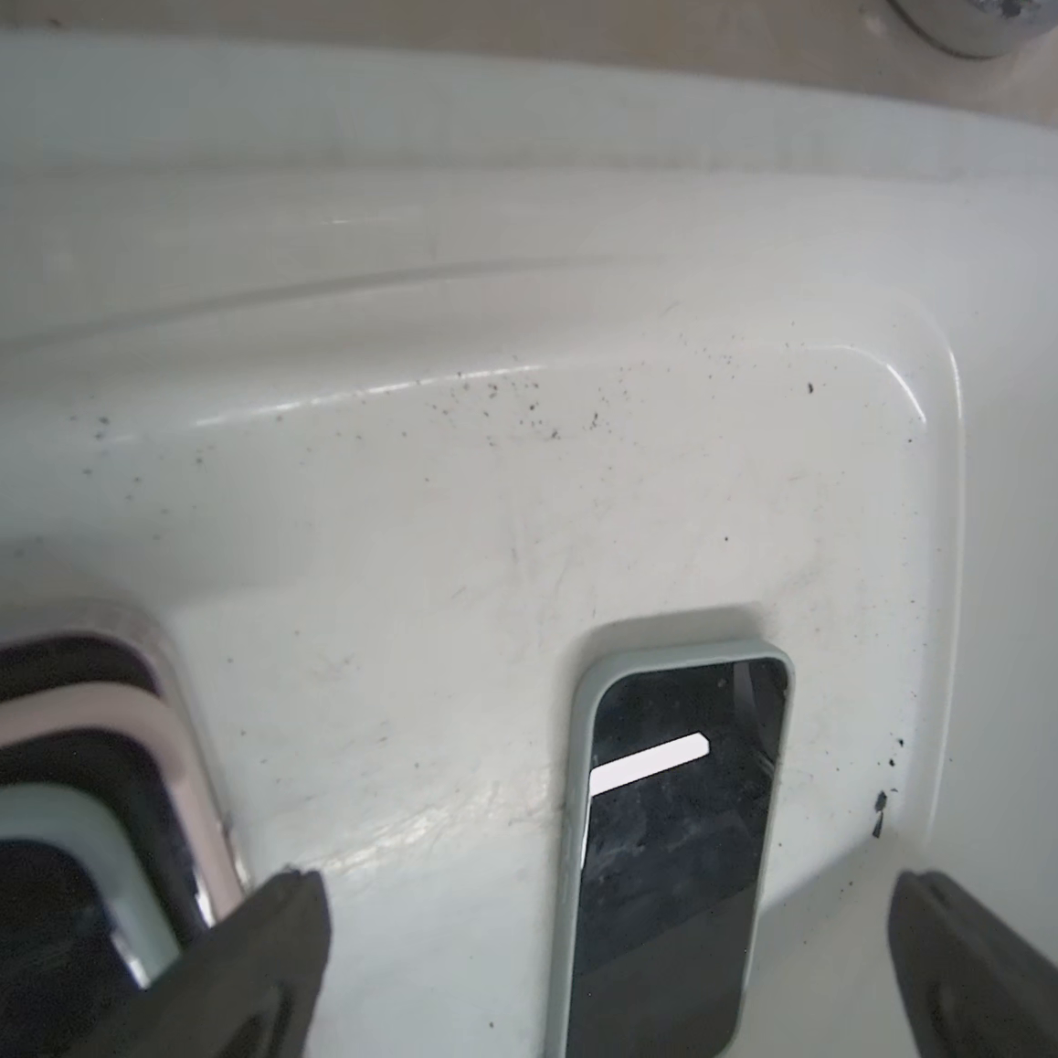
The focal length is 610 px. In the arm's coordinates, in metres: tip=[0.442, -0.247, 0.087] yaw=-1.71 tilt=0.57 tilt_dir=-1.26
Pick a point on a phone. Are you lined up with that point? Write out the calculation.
Phone: pixel (682, 713)
Where the gripper would land: (455, 700)
Offset right in the image ≈ 0.065 m
Offset up in the image ≈ -0.017 m
Image right, in the arm's axes = (cos(yaw), sin(yaw)) = (cos(-1.71), sin(-1.71)) = (-0.139, -0.990)
Image up, in the arm's axes = (-sin(yaw), cos(yaw)) = (0.990, -0.139)
Move = offset right * image right + offset up * image up = 0.065 * (-0.139, -0.990) + (-0.017) * (0.990, -0.139) = (-0.026, -0.062) m
Goal = tip + move = (0.442, -0.247) + (-0.026, -0.062) = (0.416, -0.309) m
Length of the move = sqrt((-0.026)^2 + (-0.062)^2) = 0.067 m
Lined up (within 0.02 m)? 0.067 >= 0.02, so no
